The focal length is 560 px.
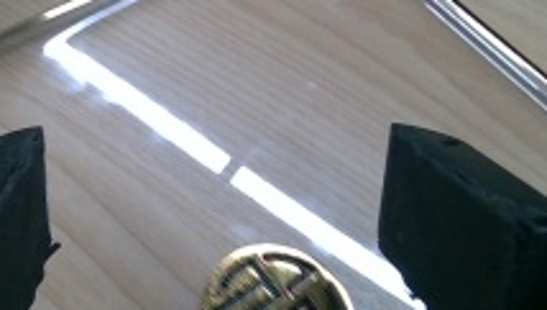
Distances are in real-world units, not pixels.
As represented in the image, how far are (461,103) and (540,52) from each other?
0.039m

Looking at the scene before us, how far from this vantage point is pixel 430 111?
189mm

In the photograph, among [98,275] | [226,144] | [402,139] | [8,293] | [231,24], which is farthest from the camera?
[231,24]

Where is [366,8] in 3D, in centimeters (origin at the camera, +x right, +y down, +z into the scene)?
(3.2, -5.3, 20.7)

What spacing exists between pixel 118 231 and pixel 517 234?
0.108 meters

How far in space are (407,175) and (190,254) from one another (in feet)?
0.254

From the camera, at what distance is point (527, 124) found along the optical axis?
0.631 ft

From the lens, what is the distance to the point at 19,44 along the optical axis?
177mm

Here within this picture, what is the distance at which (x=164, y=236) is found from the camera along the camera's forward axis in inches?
6.11

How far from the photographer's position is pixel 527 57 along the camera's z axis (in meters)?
0.206

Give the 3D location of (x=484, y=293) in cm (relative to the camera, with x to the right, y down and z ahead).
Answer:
(2.7, 1.8, 8.0)

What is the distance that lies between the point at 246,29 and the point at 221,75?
2.2 centimetres

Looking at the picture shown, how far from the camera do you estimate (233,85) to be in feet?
0.599

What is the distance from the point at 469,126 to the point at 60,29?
0.139 meters

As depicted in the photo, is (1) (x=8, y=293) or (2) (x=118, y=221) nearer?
(1) (x=8, y=293)

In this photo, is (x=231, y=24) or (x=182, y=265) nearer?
(x=182, y=265)

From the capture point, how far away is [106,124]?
0.554 feet

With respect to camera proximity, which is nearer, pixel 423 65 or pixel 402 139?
pixel 402 139

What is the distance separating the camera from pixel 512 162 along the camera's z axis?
184 mm

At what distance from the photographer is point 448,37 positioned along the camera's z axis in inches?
8.10

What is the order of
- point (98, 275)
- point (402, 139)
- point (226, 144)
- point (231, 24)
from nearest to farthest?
point (402, 139), point (98, 275), point (226, 144), point (231, 24)

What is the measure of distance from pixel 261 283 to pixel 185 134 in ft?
0.206

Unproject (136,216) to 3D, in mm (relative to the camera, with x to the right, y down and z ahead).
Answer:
(-39, 18, 156)
